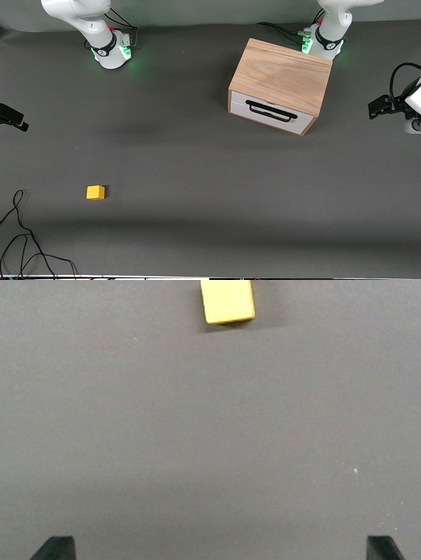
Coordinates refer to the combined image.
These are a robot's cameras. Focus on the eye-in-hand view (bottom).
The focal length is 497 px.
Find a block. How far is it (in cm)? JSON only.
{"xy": [227, 298], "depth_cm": 52.5}
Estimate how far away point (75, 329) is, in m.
0.592
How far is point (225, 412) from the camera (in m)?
0.586
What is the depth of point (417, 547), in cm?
58.2
